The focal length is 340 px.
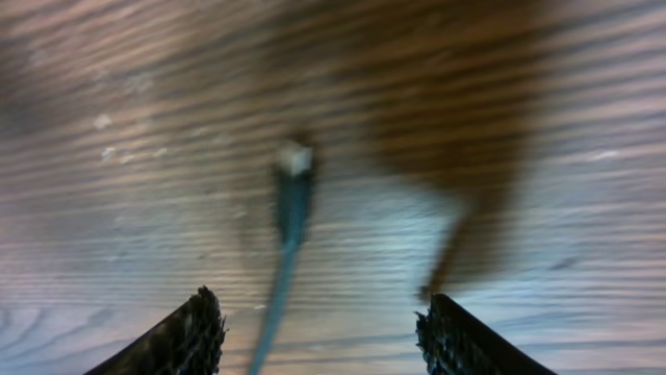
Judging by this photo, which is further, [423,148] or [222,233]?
[222,233]

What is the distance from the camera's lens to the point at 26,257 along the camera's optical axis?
15.2cm

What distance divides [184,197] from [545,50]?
4.11 inches

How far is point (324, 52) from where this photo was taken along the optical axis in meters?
0.077

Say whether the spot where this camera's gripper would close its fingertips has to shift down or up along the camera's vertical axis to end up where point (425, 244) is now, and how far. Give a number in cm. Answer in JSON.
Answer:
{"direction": "up", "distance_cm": 1.8}

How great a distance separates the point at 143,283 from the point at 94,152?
0.193 ft

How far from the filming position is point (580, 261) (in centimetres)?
8.6

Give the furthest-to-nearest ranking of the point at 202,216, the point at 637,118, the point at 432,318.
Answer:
the point at 202,216 → the point at 432,318 → the point at 637,118

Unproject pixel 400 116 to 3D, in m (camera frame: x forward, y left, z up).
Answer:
(0.079, -0.016, 0.016)

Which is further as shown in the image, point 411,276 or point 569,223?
point 411,276

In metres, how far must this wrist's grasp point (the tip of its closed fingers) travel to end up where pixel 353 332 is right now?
0.032

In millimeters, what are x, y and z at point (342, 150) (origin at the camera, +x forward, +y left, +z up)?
(87, -3, 9)

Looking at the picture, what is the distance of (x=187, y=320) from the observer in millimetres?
74

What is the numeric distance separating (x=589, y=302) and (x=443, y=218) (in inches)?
1.84

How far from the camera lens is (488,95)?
72 mm

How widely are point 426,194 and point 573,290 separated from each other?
1.92 inches

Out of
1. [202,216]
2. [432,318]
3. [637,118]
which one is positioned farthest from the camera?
[202,216]

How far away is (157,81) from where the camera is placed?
91 mm

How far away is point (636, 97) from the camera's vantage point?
2.60 inches

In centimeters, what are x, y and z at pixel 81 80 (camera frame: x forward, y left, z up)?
(9.7, 7.2, 3.1)

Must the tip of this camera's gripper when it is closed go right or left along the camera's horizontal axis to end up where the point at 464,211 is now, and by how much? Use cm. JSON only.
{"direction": "right", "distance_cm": 3.5}

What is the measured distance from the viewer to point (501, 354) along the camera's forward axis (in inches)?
2.40

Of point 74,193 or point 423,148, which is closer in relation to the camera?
point 423,148

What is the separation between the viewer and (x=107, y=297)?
0.151m

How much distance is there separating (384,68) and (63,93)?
0.096 meters

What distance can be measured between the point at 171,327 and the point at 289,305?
2.24 inches

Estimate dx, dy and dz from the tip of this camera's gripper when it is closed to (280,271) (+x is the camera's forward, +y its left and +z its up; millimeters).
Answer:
(20, 17, 6)
